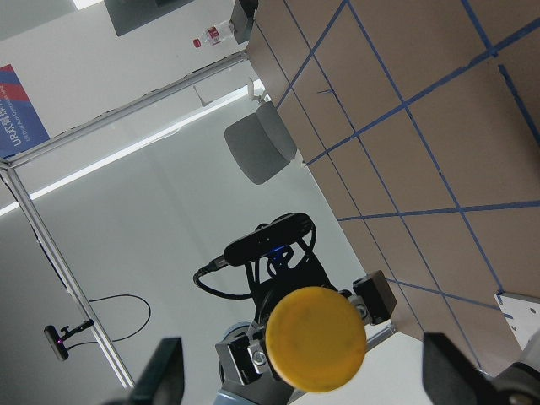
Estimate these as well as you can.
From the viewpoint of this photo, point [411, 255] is 108.5 centimeters away.
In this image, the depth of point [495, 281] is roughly 80.2 centimeters.
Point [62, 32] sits 249.7 centimeters from the camera.
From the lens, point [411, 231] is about 101.6 centimeters away.
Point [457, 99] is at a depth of 64.7 centimeters.
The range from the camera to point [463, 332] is 103.2 centimeters.
